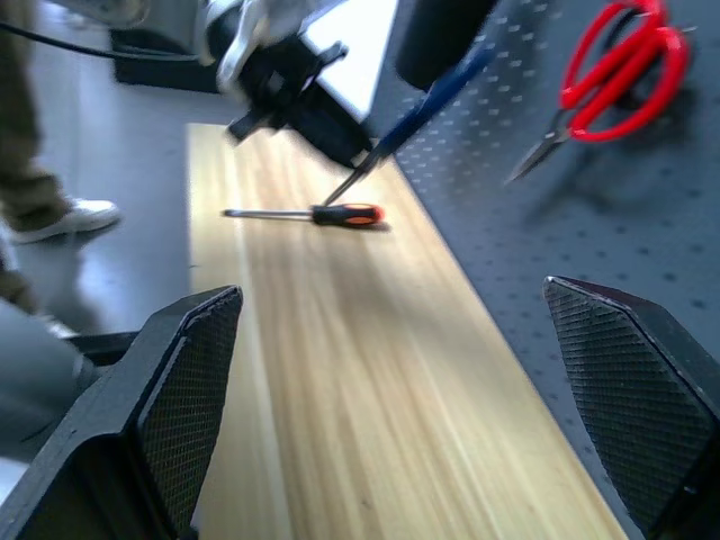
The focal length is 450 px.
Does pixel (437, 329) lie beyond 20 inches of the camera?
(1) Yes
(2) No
2
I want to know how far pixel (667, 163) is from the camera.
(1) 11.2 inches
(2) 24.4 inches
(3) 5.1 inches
1
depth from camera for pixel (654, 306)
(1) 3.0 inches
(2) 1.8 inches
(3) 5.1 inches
1
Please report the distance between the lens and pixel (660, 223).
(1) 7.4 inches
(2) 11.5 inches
2
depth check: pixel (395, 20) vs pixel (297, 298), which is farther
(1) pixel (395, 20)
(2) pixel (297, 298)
1
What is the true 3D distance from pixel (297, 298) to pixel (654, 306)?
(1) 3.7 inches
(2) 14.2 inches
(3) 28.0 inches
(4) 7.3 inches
2
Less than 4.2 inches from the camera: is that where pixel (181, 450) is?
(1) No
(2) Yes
2
